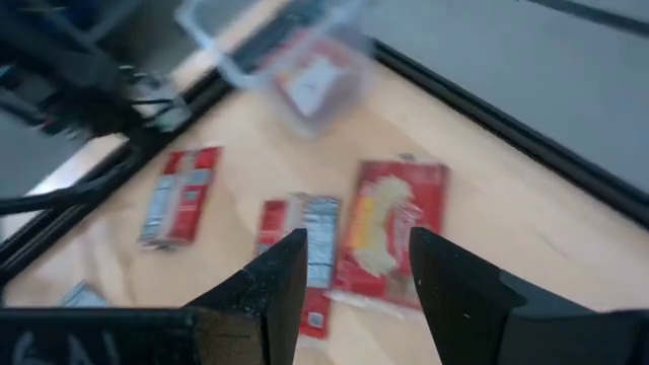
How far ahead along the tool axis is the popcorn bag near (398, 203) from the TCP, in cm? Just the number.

24.1

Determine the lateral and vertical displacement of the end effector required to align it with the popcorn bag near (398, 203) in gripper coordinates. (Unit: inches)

right: 2.7, then down: 3.7

